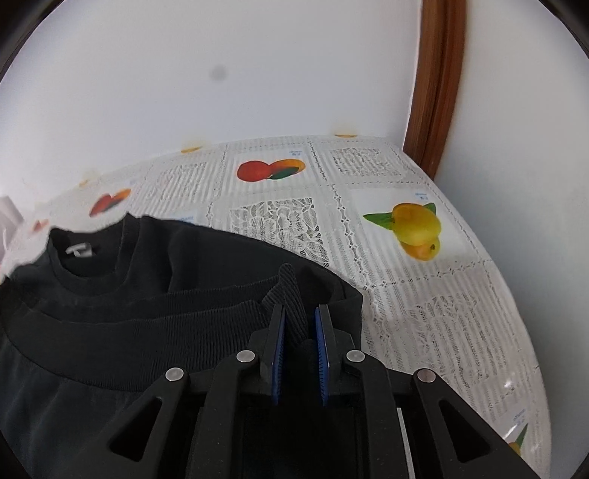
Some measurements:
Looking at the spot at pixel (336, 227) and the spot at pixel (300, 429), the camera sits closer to the spot at pixel (300, 429).
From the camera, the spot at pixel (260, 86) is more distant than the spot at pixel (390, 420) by 8.4 inches.
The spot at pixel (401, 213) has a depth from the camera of 8.6 inches.
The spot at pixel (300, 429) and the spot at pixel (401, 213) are 8.2 inches apart.
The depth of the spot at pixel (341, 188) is 9.7 inches.
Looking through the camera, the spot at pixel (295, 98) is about 10.8 inches away.
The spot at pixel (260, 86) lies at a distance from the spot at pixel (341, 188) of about 6.8 inches.
